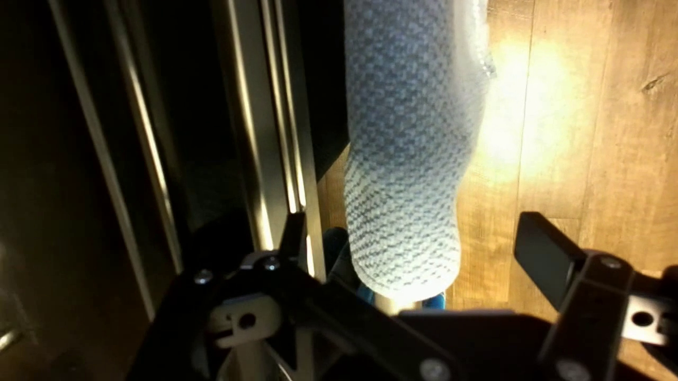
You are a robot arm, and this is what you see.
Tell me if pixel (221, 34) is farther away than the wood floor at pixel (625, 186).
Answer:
no
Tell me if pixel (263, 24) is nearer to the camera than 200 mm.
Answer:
yes
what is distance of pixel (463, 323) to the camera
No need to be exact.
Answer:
94 mm
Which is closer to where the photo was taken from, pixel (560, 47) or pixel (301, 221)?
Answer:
pixel (301, 221)
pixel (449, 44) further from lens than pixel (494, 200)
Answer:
no
